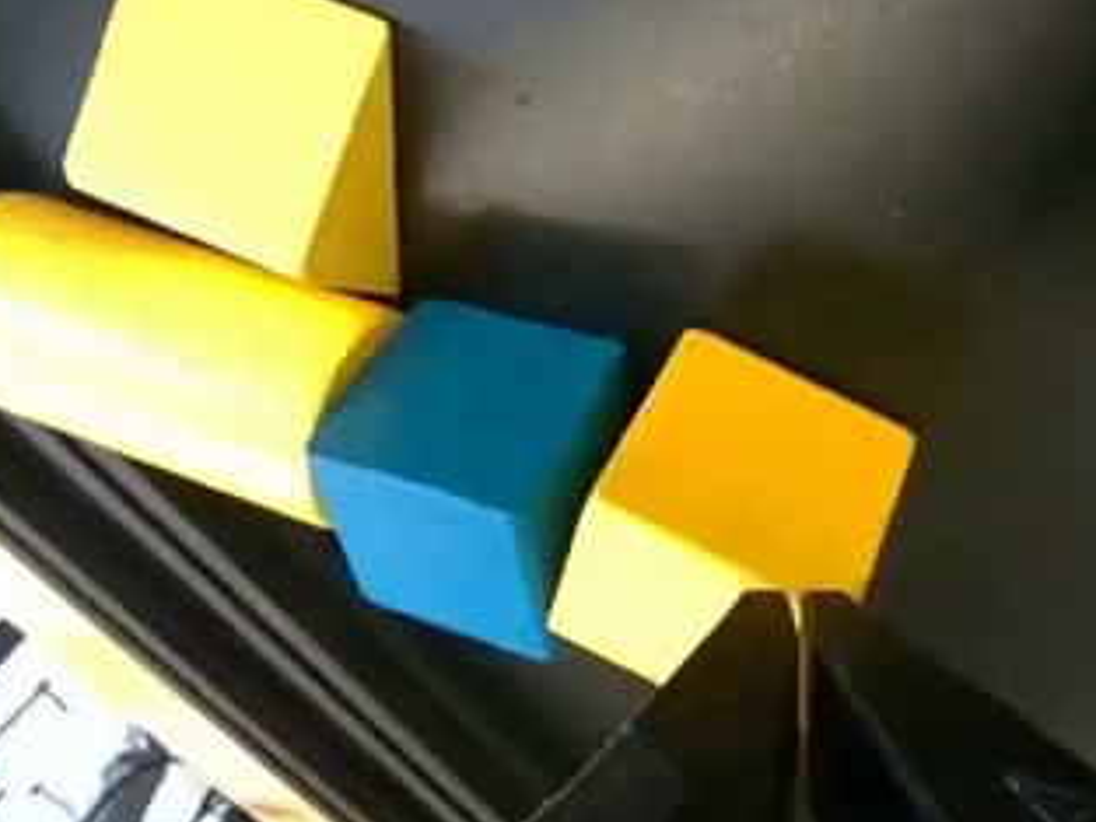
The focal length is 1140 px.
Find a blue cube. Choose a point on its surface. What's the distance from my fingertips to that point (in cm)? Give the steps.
Where the fingertips would meet: at (798, 637), depth: about 11.0 cm
Blue cube: at (467, 466), depth: about 12.4 cm
Forward = object depth - fingertip depth = 12.4 - 11.0 = 1.4 cm
Right of the fingertips: about -3.5 cm
Down from the fingertips: about -1.6 cm
Distance = sqrt(forward^2 + right^2 + down^2) = sqrt(1.4^2 + (-3.5)^2 + (-1.6)^2) = 4.1 cm
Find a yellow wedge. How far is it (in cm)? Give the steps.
Location: (239, 106)
Opposite edges: (96, 60), (393, 166)
Size in the image = sqrt((393 - 96)^2 + (166 - 60)^2) = 315 px
True size: about 3.2 cm
Distance = focal length * true size / size in the image = 1140 * 3.2 / 315 = 11.6 cm
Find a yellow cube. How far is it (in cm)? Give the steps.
Location: (747, 487)
Opposite edges: (602, 468), (864, 595)
Size in the image = sqrt((864 - 602)^2 + (595 - 468)^2) = 291 px
True size: about 2.9 cm
Distance = focal length * true size / size in the image = 1140 * 2.9 / 291 = 11.4 cm
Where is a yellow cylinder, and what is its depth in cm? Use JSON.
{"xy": [124, 351], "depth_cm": 13.3}
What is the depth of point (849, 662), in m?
0.087
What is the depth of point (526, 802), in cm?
23.8
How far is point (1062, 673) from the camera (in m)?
0.149
